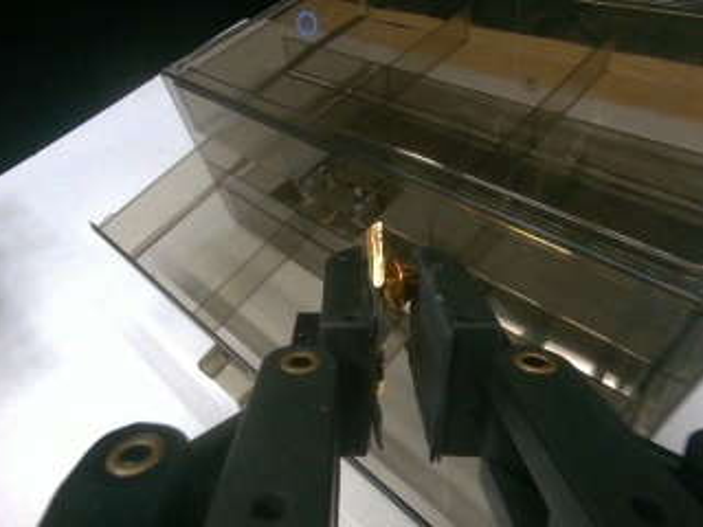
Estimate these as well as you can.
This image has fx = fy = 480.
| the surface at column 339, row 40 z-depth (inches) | 11.0 |
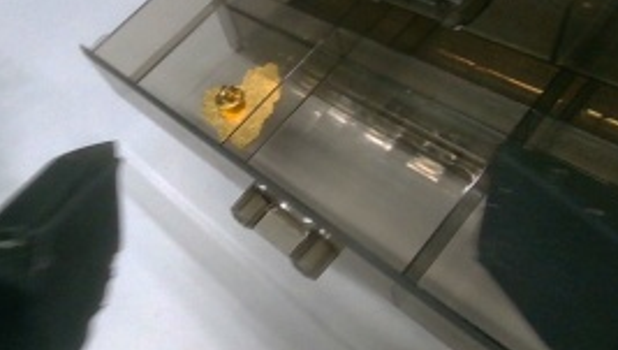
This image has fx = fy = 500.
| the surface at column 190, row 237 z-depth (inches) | 8.2 |
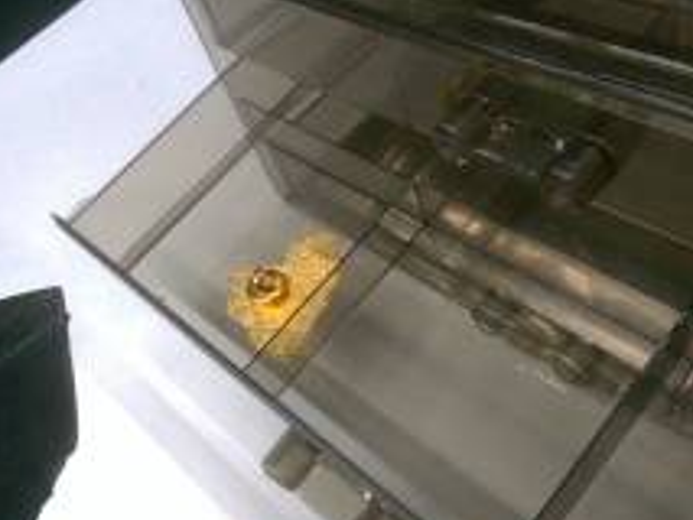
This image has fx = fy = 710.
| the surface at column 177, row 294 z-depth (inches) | 10.0 |
